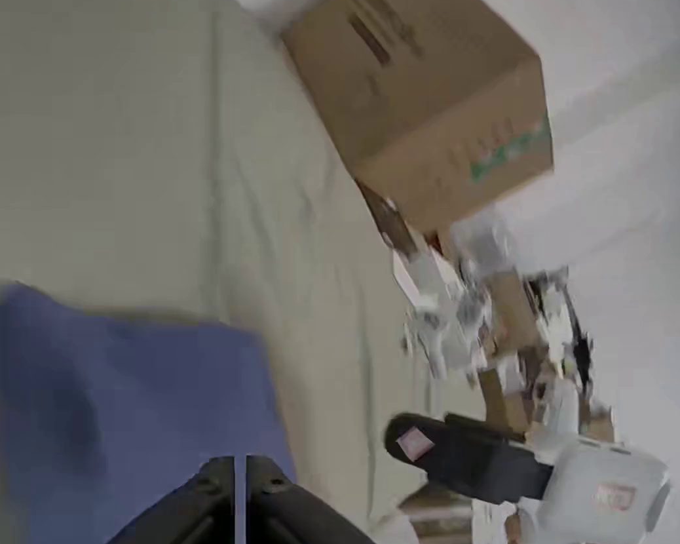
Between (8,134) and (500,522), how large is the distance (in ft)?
3.95

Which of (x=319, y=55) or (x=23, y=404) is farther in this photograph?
(x=319, y=55)

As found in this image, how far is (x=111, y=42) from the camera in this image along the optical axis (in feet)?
1.06

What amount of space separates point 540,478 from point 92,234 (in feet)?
1.17

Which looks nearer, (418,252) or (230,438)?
(230,438)

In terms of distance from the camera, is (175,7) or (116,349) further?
(175,7)

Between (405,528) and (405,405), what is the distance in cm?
17.9

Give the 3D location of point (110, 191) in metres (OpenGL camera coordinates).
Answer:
(-0.171, 0.066, -0.243)

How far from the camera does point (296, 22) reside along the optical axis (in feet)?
3.24

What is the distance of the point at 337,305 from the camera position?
47.2 cm

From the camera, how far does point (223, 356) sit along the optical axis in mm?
261

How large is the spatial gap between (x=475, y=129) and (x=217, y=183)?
64.4 cm

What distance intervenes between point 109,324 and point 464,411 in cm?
80.0

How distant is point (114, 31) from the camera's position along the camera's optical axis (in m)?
0.34

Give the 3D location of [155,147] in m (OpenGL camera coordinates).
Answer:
(-0.166, 0.122, -0.309)

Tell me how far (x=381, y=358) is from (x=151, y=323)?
0.36 metres

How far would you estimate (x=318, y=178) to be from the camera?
0.62m

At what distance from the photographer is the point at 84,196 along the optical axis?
0.722ft

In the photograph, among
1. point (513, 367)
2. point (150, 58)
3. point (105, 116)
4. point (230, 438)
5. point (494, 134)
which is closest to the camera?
point (230, 438)

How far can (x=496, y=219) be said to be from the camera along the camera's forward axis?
1.33 meters

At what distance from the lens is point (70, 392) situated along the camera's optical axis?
15.2 centimetres

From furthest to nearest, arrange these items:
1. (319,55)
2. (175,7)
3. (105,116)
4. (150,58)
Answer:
(319,55), (175,7), (150,58), (105,116)

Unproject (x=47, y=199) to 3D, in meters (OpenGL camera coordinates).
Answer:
(-0.190, 0.055, -0.192)
